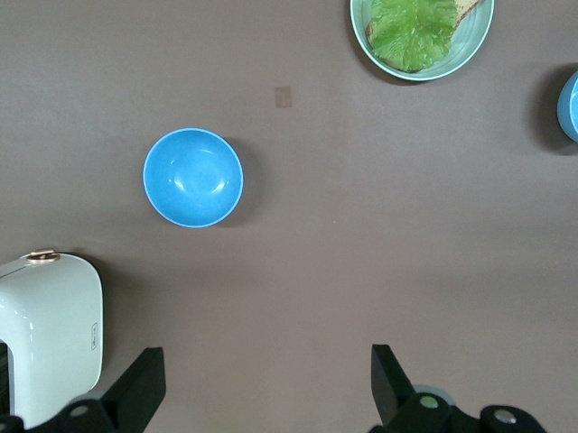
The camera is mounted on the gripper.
**Question:** how wide the blue bowl at pixel (193, 170) is?
(A) 3 in
(B) 5 in
**Answer:** B

**Question:** Find the depth of the blue bowl at pixel (193, 170).
(A) 10 in
(B) 20 in
**Answer:** B

